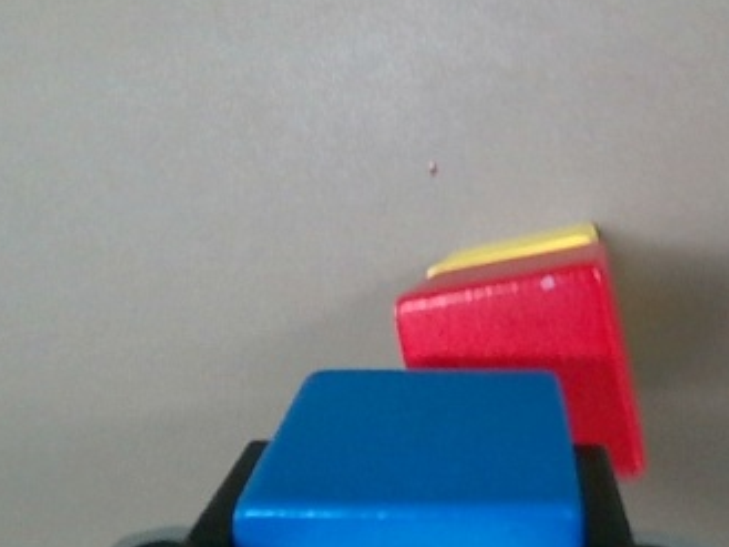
(1) What's the depth of the point at 158,178 in this frame, in cm? Answer in a sentence.
Solution: I'd estimate 31.8 cm.
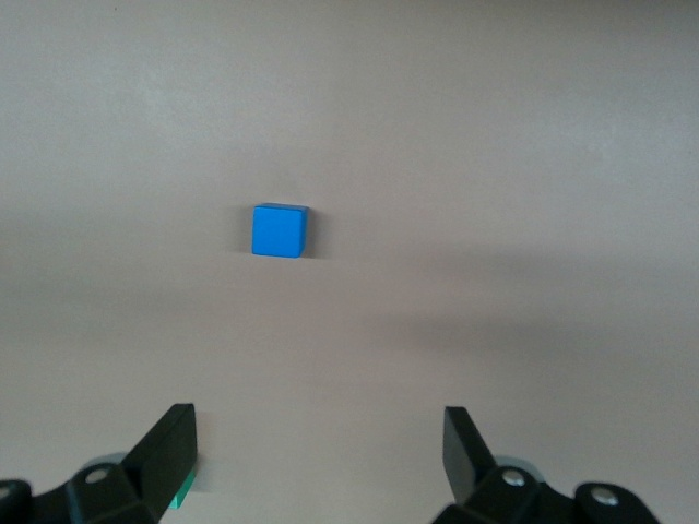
(2) What's the depth of the point at 59,104 in this frame, in cm? Answer in a sentence.
Solution: I'd estimate 44.6 cm.
